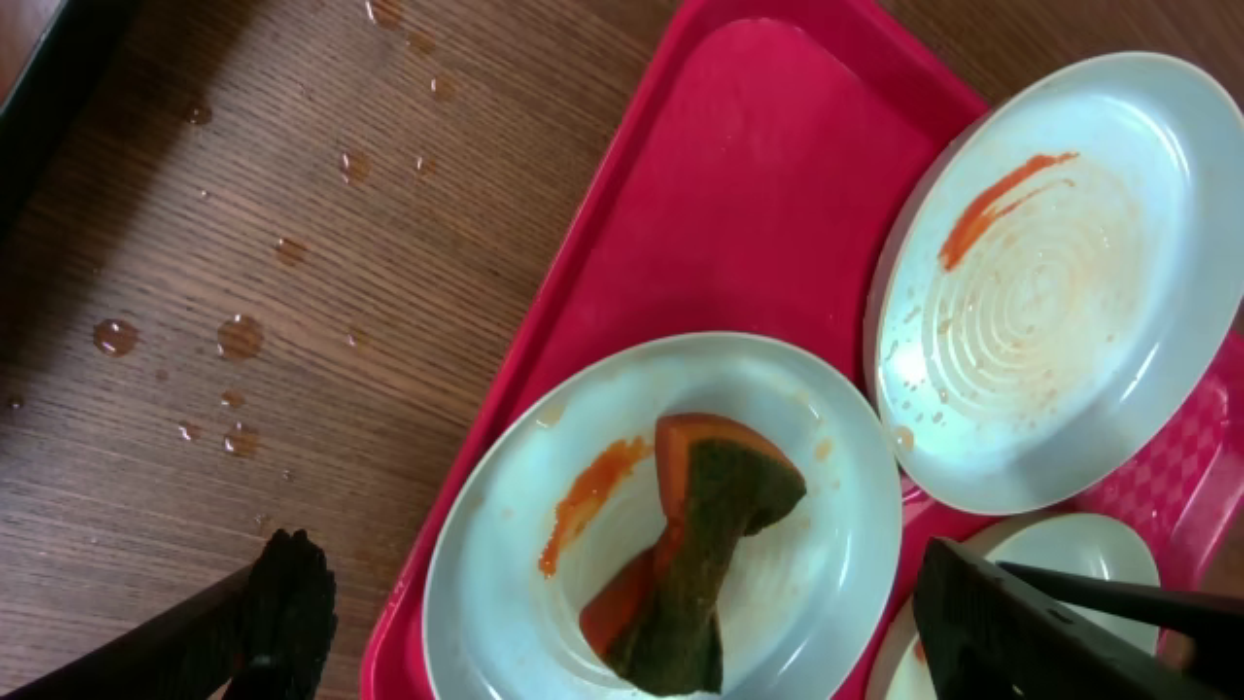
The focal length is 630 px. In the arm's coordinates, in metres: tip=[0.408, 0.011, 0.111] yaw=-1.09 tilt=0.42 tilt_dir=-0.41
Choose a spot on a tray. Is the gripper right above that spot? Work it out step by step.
Tray: at (797, 113)
Going straight down, the gripper lands at: (501, 386)
Gap right in the picture: about 0.106 m
Gap up in the picture: about 0.091 m
Picture right, in the arm's axes = (cos(yaw), sin(yaw)) = (cos(-1.09), sin(-1.09)) = (0.462, -0.887)
Picture up, in the arm's axes = (-sin(yaw), cos(yaw)) = (0.887, 0.462)
Move = gap right * picture right + gap up * picture up = 0.106 * (0.462, -0.887) + 0.091 * (0.887, 0.462) = (0.130, -0.052) m
Goal = tip + move = (0.408, 0.011) + (0.130, -0.052) = (0.538, -0.041) m
Distance to move = sqrt(0.130^2 + (-0.052)^2) = 0.140 m
Lined up (within 0.02 m)? 0.140 >= 0.02, so no
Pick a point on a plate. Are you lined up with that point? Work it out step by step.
Plate: at (805, 590)
Going straight down, the gripper lands at: (501, 386)
Gap right in the picture: about 0.126 m
Gap up in the picture: about -0.100 m
Picture right, in the arm's axes = (cos(yaw), sin(yaw)) = (cos(-1.09), sin(-1.09)) = (0.462, -0.887)
Picture up, in the arm's axes = (-sin(yaw), cos(yaw)) = (0.887, 0.462)
Move = gap right * picture right + gap up * picture up = 0.126 * (0.462, -0.887) + (-0.100) * (0.887, 0.462) = (-0.030, -0.158) m
Goal = tip + move = (0.408, 0.011) + (-0.030, -0.158) = (0.378, -0.147) m
Distance to move = sqrt((-0.030)^2 + (-0.158)^2) = 0.161 m
Lined up (within 0.02 m)? 0.161 >= 0.02, so no
